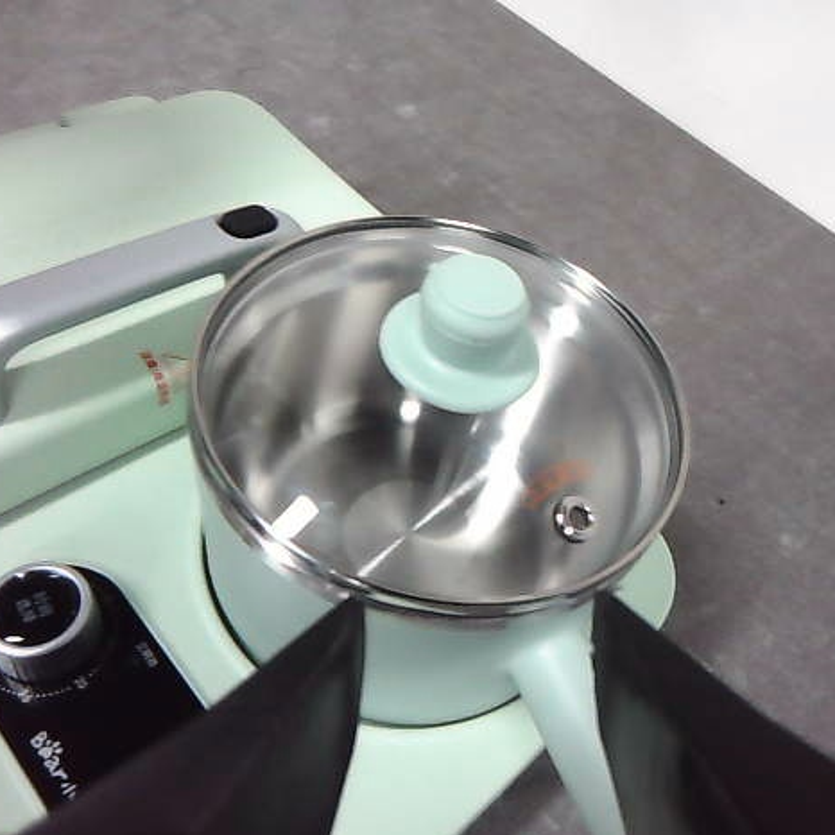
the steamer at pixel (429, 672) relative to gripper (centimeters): left by 1.5, down by 8.2, forward by 9.2
